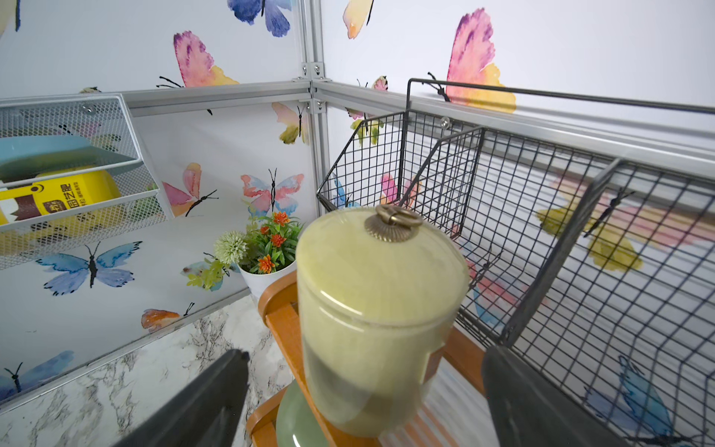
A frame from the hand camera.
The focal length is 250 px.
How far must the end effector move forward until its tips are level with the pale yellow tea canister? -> Only counting the approach direction, the pale yellow tea canister is forward of the fingertip plane by 0.6 inches.
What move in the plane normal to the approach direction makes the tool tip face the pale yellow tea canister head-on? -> To face the pale yellow tea canister head-on, the hand should translate 0.2 inches right and 1.1 inches up.
